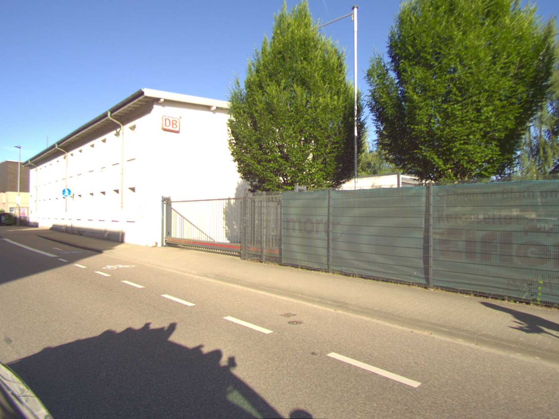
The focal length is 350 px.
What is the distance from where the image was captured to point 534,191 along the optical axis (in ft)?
18.3

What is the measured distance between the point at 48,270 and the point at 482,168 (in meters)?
11.2

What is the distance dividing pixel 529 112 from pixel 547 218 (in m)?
2.43

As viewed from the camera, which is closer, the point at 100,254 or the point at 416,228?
the point at 416,228

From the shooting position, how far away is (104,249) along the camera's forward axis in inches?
621

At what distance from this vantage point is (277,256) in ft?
32.8

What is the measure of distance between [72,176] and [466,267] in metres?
26.7

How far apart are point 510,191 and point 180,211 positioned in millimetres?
13716

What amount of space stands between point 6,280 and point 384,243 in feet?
28.4

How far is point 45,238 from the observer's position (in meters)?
22.5

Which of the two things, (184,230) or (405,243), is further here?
(184,230)

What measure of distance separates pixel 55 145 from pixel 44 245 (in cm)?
1120

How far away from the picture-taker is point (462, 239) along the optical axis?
6378 millimetres

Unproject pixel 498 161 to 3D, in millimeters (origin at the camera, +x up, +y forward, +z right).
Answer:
(933, 6872, 4403)

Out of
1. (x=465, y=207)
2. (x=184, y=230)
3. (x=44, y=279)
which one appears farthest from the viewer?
(x=184, y=230)

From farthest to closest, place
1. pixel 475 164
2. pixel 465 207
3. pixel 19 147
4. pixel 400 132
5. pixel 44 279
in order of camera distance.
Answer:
pixel 19 147 > pixel 44 279 > pixel 400 132 > pixel 475 164 > pixel 465 207

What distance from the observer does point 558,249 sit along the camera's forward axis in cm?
536

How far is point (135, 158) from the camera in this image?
56.3ft

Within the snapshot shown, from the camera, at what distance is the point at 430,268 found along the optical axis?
6.77 m

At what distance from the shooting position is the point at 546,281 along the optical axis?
5.39 m

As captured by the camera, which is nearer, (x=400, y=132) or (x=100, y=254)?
(x=400, y=132)

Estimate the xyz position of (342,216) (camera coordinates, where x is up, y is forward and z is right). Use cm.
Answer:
(-16, 835, 152)

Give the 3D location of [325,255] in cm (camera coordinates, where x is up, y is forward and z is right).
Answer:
(-112, 868, 116)
